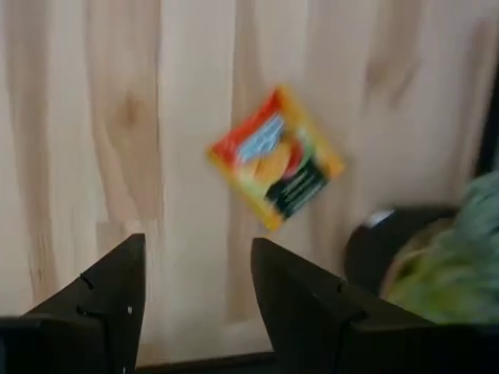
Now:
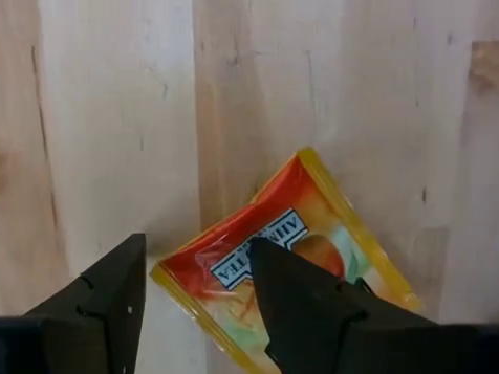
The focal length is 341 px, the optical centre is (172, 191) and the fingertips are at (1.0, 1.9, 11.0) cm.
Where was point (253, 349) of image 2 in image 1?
[258, 196]
